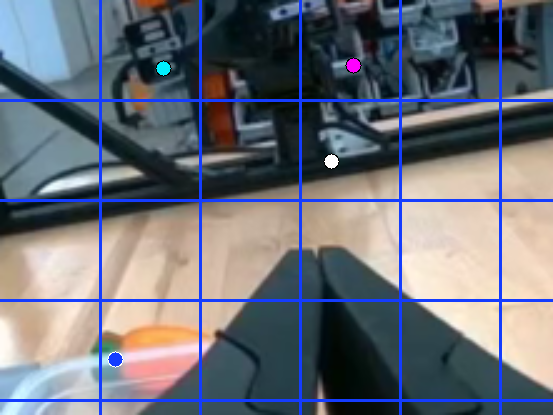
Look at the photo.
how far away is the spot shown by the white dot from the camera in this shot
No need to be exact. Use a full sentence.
In camera coordinates, the spot shown by the white dot has a depth of 75 centimetres.
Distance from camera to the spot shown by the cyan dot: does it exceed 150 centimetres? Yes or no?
no
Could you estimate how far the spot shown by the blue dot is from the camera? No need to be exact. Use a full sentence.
The range from the camera to the spot shown by the blue dot is 40 centimetres.
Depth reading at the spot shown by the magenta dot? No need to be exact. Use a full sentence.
The spot shown by the magenta dot sits 221 centimetres from the camera.
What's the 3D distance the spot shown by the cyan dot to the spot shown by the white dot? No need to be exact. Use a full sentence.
The spot shown by the cyan dot and the spot shown by the white dot are 23 centimetres apart.
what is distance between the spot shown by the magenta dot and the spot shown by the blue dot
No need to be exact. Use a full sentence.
The straight-line distance between the spot shown by the magenta dot and the spot shown by the blue dot is 191 centimetres.
